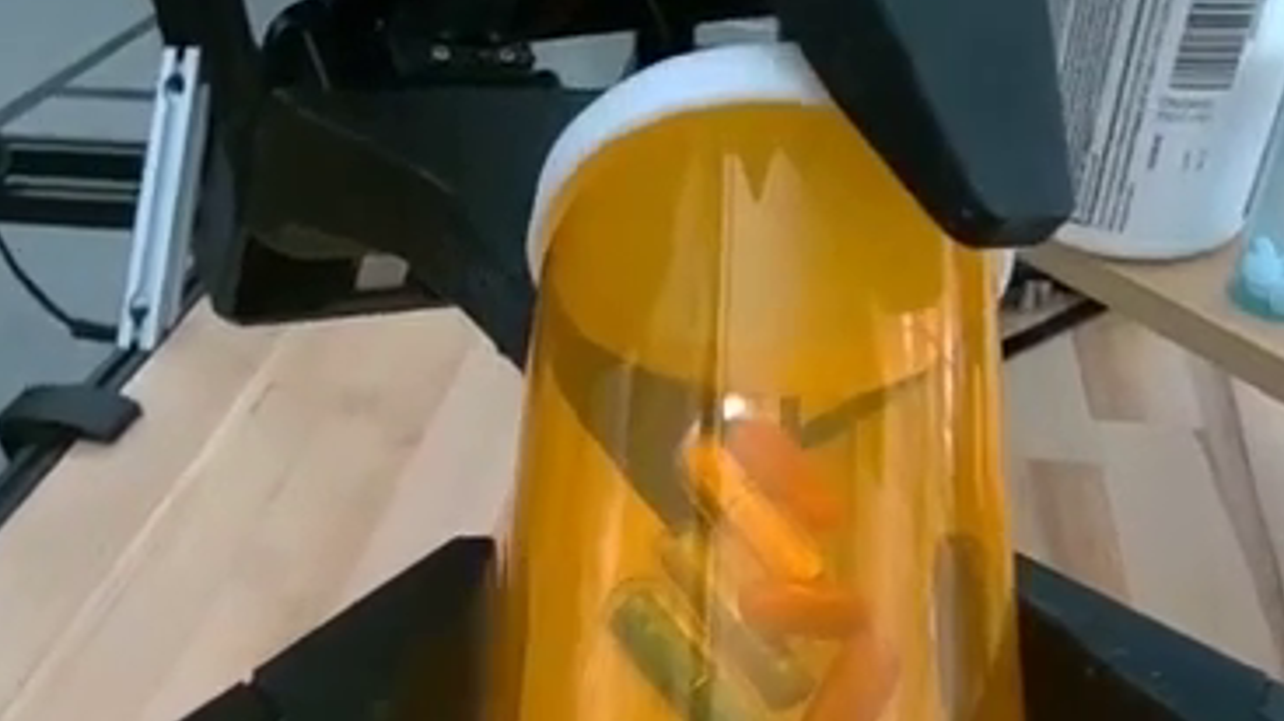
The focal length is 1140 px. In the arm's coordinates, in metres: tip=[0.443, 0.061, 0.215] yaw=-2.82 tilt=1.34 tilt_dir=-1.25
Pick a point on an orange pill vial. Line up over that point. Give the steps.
Orange pill vial: pixel (757, 498)
Where the gripper would land: below the image
Error right in the image ≈ -0.001 m
Error up in the image ≈ -0.018 m (as if seen from straight overhead; perspective puts the point's pixel above the landing spot)
Image right, in the arm's axes = (cos(yaw), sin(yaw)) = (cos(-2.82), sin(-2.82)) = (-0.949, -0.316)
Image up, in the arm's axes = (-sin(yaw), cos(yaw)) = (0.316, -0.949)
Move = error right × image right + error up × image up = -0.001 × (-0.949, -0.316) + (-0.018) × (0.316, -0.949) = (-0.005, 0.017) m
Target = tip + move = (0.443, 0.061) + (-0.005, 0.017) = (0.438, 0.078) m
Length of the move = √((-0.005)² + 0.017²) = 0.018 m
Lined up before the move (within 0.02 m)? 0.018 < 0.02, so yes
